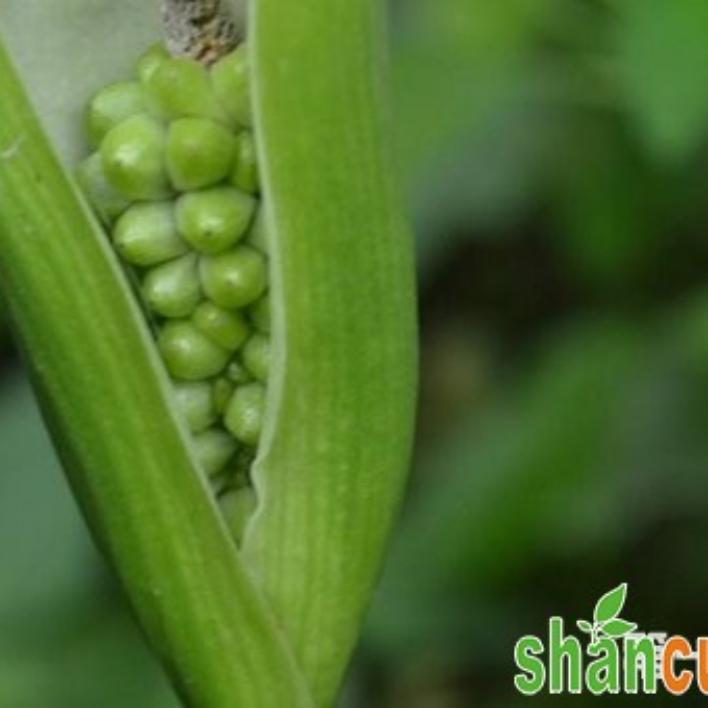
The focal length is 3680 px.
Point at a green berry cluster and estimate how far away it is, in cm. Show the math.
Position in the image: (190, 238)
Endpoints: (157, 46), (236, 500)
Span in pixels = √((236 − 157)² + (500 − 46)²) = 461 px
Physical span ≈ 2.9 cm
Depth = focal length × physical span ÷ span in pixels = 3680 × 2.9 ÷ 461 = 23.1 cm
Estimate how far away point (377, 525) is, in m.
0.237
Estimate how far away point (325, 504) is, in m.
0.236
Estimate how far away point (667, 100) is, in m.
0.284
